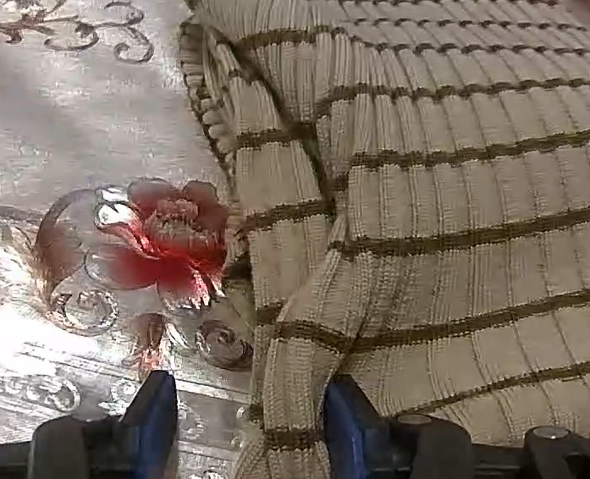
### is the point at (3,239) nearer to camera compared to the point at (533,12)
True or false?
true

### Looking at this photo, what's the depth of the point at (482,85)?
As far as I can tell, the point at (482,85) is 20.7 cm from the camera.

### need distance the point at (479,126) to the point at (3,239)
The distance of the point at (479,126) from the point at (3,239) is about 15.3 cm.

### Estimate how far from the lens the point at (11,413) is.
The camera's distance to the point at (11,413) comes out to 14.9 cm.

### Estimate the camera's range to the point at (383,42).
In this image, the depth of the point at (383,42) is roughly 21.9 cm.

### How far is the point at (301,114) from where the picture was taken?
The point at (301,114) sits 18.9 cm from the camera.

